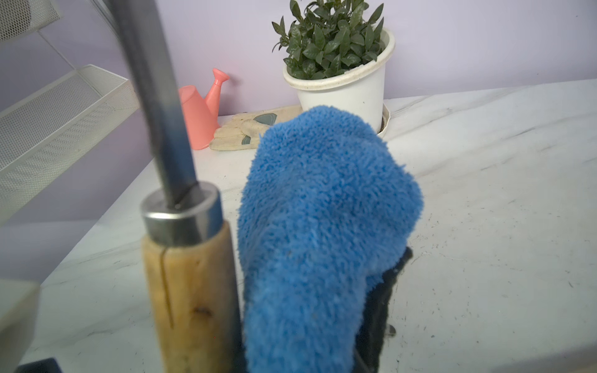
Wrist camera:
In camera coordinates, the blue fluffy rag at (323, 226) has a depth of 2.3 inches.
The camera is separated from the spot at pixel (529, 203) by 9.7 inches.
In this photo, of the spot at pixel (63, 168) and the spot at pixel (310, 235), the one closer to the camera is the spot at pixel (310, 235).
In this photo, of the spot at pixel (375, 199) and the spot at pixel (102, 206), the one closer to the camera is the spot at pixel (375, 199).
For the spot at pixel (168, 266) versus the spot at pixel (255, 42), the deeper object is the spot at pixel (255, 42).
